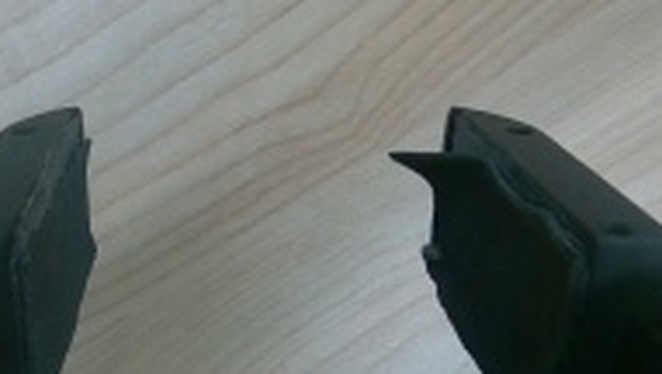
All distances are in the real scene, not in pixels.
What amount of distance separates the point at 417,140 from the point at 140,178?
6.3 cm

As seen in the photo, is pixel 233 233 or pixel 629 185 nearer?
pixel 233 233

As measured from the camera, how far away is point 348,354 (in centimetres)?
16.5

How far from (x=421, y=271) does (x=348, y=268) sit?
1.6 cm

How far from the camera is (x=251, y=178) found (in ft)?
0.543

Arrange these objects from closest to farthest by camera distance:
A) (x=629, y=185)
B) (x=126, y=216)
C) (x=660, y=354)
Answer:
(x=660, y=354), (x=126, y=216), (x=629, y=185)

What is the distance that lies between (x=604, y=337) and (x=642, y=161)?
0.373 feet

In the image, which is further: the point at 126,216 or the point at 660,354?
the point at 126,216

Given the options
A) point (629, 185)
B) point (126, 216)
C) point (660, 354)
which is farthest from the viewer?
point (629, 185)

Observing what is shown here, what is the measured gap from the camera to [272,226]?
0.165m

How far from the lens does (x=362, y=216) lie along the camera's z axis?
0.558 ft

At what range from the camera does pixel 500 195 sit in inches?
3.78

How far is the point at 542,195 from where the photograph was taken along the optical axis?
0.299 feet

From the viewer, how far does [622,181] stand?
0.610 ft

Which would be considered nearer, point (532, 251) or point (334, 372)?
point (532, 251)

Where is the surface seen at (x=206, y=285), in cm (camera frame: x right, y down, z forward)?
(-2.7, 2.1, 16.0)

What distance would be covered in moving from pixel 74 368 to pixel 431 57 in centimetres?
10.6

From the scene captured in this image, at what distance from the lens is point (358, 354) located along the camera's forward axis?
16.5cm

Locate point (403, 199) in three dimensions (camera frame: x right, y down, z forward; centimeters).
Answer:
(1.5, 0.3, 17.3)

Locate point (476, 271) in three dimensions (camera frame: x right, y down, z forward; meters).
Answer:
(0.019, 0.011, 0.103)

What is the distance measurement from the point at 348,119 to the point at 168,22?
46mm

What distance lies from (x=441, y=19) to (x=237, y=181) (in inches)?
2.45

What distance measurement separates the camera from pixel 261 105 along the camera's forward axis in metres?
0.169
